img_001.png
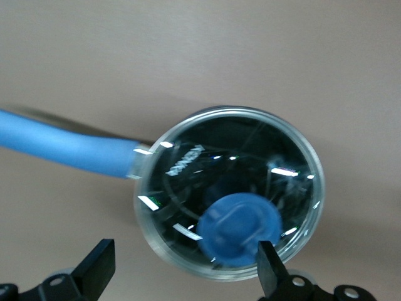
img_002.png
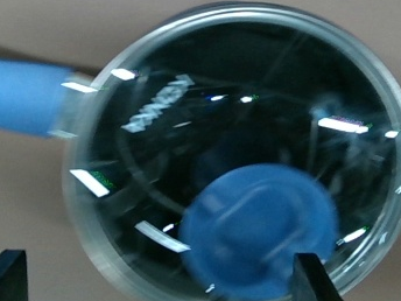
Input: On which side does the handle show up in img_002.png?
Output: left
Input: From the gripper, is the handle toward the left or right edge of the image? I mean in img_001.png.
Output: left
